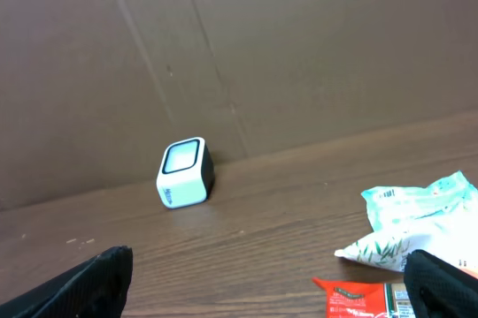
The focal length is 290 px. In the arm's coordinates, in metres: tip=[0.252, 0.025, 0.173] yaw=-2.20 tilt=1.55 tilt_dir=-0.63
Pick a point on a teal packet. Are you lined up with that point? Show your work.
Teal packet: pixel (398, 204)
Spot straight below the gripper: below the picture
Offset right in the picture ≈ 0.113 m
Offset up in the picture ≈ 0.212 m
Picture right, in the arm's axes = (cos(yaw), sin(yaw)) = (cos(-2.20), sin(-2.20)) = (-0.589, -0.808)
Picture up, in the arm's axes = (-sin(yaw), cos(yaw)) = (0.808, -0.589)
Move = offset right · picture right + offset up · picture up = 0.113 · (-0.589, -0.808) + 0.212 · (0.808, -0.589) = (0.105, -0.216) m
New position = tip + move = (0.252, 0.025) + (0.105, -0.216) = (0.357, -0.191) m
Length of the move = √(0.105² + (-0.216)²) = 0.240 m
Lined up (within 0.02 m)? 0.240 ≥ 0.02, so no
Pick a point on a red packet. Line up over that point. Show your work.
Red packet: pixel (355, 299)
Spot straight below the gripper: below the picture
Offset right in the picture ≈ 0.031 m
Offset up in the picture ≈ 0.085 m
Picture right, in the arm's axes = (cos(yaw), sin(yaw)) = (cos(-2.20), sin(-2.20)) = (-0.589, -0.808)
Picture up, in the arm's axes = (-sin(yaw), cos(yaw)) = (0.808, -0.589)
Move = offset right · picture right + offset up · picture up = 0.031 · (-0.589, -0.808) + 0.085 · (0.808, -0.589) = (0.050, -0.075) m
New position = tip + move = (0.252, 0.025) + (0.050, -0.075) = (0.302, -0.050) m
Length of the move = √(0.050² + (-0.075)²) = 0.090 m
Already lined up (within 0.02 m)? 0.090 ≥ 0.02, so no
